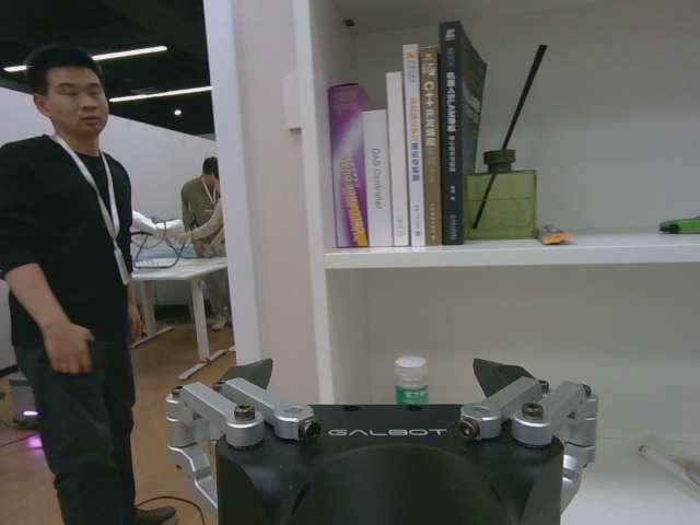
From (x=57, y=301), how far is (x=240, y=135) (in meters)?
0.694

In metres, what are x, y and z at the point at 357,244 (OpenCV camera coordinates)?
(0.007, -0.029, 0.565)

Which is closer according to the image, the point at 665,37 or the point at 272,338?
the point at 665,37

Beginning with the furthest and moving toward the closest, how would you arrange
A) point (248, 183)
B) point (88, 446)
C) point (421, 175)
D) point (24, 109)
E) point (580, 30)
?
1. point (24, 109)
2. point (88, 446)
3. point (248, 183)
4. point (580, 30)
5. point (421, 175)

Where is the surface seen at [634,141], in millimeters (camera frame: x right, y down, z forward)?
(420, -186, 635)

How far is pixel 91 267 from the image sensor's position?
1124 millimetres

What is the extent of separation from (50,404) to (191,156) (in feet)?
15.245

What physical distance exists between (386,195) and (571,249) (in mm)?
221

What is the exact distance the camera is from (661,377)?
2.220ft

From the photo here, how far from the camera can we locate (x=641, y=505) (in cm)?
55.4

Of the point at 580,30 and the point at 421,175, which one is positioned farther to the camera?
the point at 580,30

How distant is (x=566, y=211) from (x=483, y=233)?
182mm

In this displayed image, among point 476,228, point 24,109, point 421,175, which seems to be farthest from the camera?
point 24,109

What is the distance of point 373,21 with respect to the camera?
25.54 inches

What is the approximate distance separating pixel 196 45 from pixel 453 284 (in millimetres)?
6327

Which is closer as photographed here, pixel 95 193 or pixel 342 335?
pixel 342 335

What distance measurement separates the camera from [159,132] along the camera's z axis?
4.733m

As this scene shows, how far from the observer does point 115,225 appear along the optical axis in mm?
1192

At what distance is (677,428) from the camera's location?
0.682 m

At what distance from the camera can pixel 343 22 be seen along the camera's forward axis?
2.108ft

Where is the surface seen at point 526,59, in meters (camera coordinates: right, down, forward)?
(0.265, -0.314, 0.650)

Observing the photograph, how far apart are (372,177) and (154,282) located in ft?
14.408

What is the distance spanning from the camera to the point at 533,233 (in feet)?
1.850
